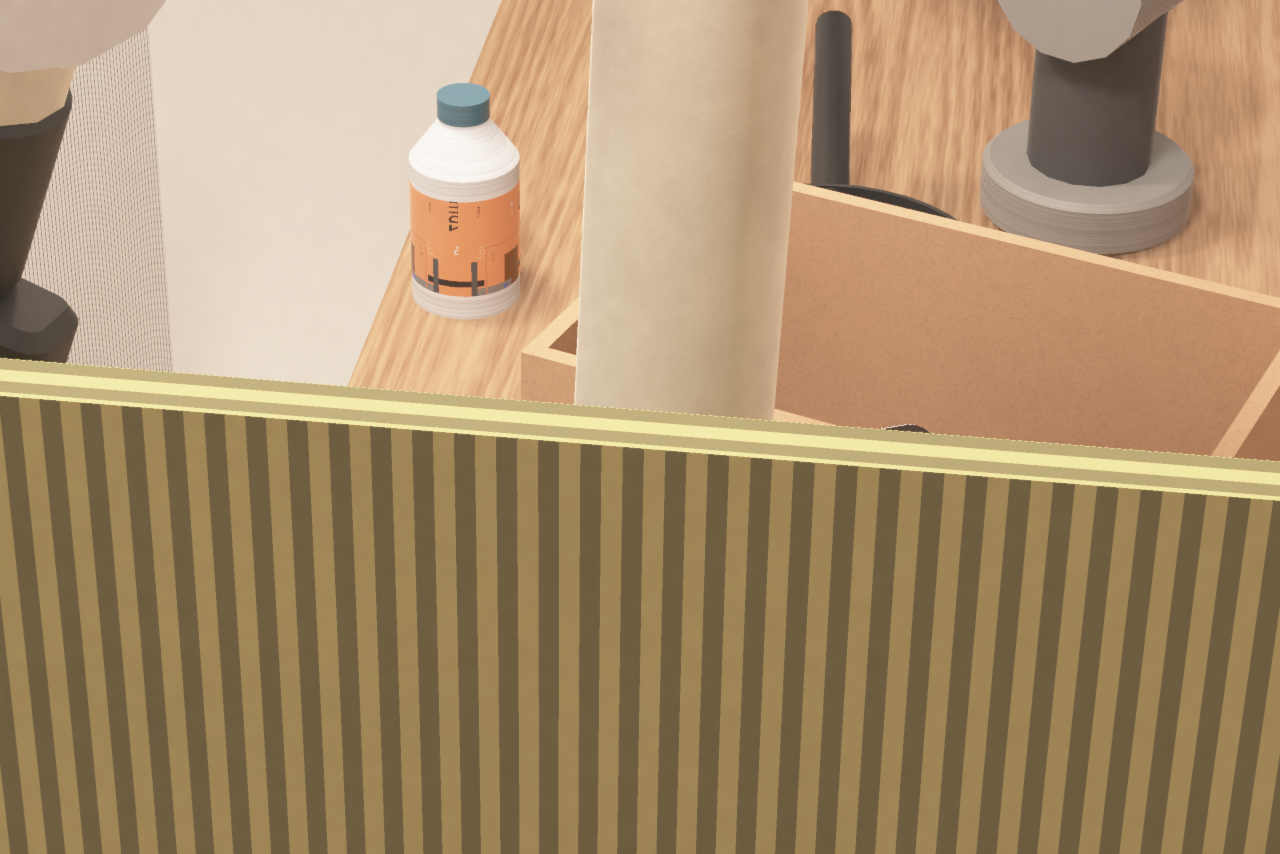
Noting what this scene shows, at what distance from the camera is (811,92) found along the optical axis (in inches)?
83.18

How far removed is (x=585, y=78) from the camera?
212.6 centimetres

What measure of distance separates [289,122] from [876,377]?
90.51 inches

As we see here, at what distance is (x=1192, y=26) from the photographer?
86.92 inches

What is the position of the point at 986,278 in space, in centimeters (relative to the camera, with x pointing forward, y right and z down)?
(150.0, 16.1, -6.9)

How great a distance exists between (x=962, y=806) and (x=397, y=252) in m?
2.606

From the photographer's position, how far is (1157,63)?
6.259 ft

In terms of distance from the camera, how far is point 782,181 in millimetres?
1069

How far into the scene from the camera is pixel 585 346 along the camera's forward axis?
43.54 inches

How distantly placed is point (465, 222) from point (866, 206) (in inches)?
14.60

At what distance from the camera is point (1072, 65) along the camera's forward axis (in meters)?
1.896

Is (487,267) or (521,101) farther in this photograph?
(521,101)

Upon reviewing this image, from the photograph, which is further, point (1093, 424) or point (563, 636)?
point (1093, 424)

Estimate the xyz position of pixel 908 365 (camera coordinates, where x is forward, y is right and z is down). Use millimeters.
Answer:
(1544, 128, -29)

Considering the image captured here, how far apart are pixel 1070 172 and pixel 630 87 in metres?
0.928

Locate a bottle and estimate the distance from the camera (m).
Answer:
[464, 210], 1.819 m

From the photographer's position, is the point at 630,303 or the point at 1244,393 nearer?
the point at 630,303

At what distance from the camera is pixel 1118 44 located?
6.074 ft
